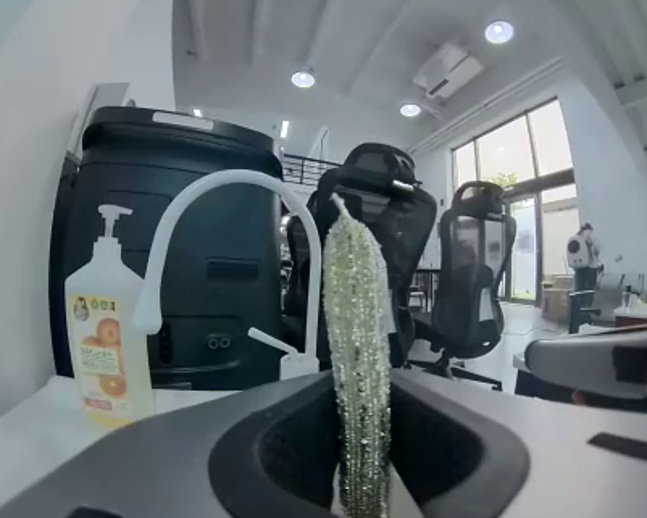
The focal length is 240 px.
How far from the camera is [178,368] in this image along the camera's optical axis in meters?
0.48

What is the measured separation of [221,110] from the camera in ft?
15.42

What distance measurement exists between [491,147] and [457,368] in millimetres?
5570

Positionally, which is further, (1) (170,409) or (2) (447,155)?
(2) (447,155)

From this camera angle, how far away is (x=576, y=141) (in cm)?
247.6

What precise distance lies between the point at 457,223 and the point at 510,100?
5309 mm

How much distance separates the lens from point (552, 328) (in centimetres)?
250.3

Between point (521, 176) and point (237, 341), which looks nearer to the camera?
point (237, 341)

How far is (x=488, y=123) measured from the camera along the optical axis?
170.90 inches

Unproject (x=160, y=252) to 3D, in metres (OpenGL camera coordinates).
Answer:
(-0.156, 0.006, -0.216)

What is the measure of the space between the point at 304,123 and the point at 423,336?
18.604 feet

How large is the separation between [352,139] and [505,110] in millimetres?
3678

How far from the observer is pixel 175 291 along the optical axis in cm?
48.5

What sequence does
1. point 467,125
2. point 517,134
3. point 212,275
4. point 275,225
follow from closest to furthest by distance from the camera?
point 212,275 < point 275,225 < point 517,134 < point 467,125

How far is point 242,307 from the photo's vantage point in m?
0.56

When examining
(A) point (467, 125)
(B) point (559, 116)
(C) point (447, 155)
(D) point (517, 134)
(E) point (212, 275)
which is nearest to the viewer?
(E) point (212, 275)

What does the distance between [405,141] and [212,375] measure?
24.058 feet

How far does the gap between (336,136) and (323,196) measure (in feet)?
18.57

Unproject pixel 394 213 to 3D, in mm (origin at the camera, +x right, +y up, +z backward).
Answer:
(247, 161, -819)

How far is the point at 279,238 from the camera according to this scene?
67.8 cm

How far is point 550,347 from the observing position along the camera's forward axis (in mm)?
99

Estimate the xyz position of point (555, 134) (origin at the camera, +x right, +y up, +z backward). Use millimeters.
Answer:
(4287, 2397, -3015)

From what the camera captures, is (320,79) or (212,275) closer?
(212,275)
